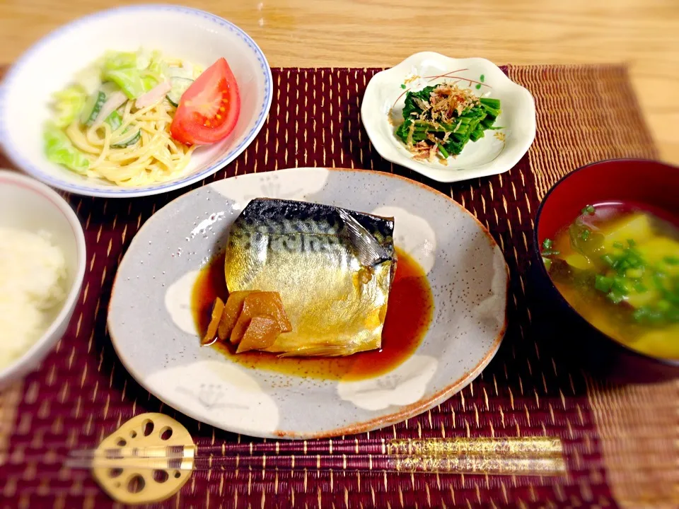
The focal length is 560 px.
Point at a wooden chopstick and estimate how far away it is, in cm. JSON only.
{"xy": [338, 465], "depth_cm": 25.0}
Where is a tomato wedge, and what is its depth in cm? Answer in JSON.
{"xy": [208, 107], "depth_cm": 34.4}
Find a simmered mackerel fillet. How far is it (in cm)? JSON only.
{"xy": [316, 272], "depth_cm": 29.7}
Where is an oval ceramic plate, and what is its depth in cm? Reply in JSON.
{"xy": [295, 397], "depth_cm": 25.7}
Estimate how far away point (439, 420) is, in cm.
26.3
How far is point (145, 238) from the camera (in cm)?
29.5
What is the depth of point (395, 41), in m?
0.422
